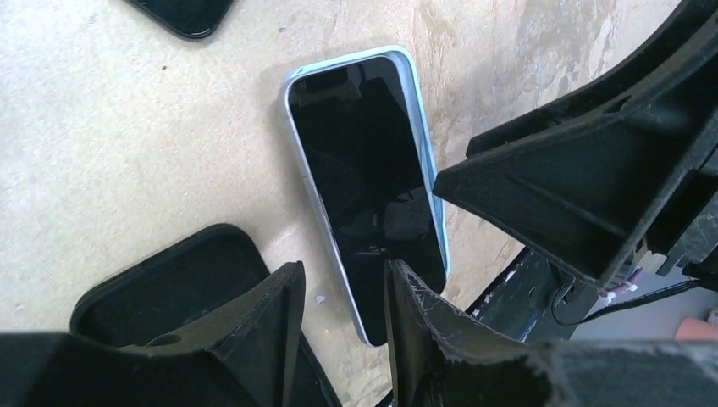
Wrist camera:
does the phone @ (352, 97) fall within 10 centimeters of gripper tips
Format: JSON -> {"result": true}
